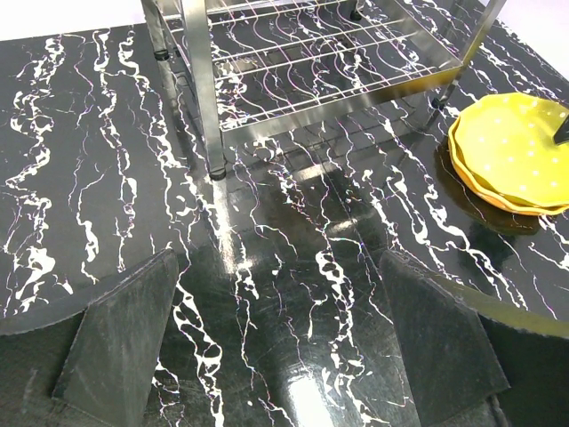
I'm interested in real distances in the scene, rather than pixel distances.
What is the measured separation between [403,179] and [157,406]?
0.39m

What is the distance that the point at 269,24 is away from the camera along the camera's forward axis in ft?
2.04

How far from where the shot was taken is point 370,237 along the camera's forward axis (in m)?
0.42

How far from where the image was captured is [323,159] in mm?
478

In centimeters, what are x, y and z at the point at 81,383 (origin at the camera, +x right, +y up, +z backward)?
(-4.6, -3.8, -7.8)

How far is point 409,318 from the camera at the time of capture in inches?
4.72

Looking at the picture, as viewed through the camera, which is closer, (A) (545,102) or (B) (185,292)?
(B) (185,292)

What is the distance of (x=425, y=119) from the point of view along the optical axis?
53.5 centimetres

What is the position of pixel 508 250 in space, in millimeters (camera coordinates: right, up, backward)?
(280, -42, -431)

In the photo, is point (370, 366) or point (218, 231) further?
point (218, 231)

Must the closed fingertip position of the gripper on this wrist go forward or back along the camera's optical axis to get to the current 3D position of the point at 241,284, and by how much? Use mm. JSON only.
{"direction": "forward", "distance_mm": 231}

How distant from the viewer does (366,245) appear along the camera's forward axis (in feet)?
1.37

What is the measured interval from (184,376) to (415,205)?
0.34 m

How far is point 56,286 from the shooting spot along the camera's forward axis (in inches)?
14.21

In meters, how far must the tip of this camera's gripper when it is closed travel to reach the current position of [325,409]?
0.24

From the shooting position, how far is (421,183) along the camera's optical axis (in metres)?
0.47

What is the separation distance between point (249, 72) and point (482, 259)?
430 millimetres

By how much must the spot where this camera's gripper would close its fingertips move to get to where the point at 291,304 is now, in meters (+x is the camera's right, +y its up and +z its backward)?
(0.008, -0.075, -0.224)

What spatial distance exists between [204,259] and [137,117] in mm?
242

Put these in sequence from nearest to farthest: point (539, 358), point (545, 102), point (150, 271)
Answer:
point (539, 358), point (150, 271), point (545, 102)

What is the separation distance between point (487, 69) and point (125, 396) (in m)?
0.73

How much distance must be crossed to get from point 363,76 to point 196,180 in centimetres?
33.2

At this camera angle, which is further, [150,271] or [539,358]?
[150,271]

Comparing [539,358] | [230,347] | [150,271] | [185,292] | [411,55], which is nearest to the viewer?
[539,358]

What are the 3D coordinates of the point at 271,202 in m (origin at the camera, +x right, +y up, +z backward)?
(-0.018, 0.018, -0.436)

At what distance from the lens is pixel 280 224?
421 millimetres

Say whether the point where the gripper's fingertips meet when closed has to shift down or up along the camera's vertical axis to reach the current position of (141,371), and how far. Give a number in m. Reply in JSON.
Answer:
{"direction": "down", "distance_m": 0.031}
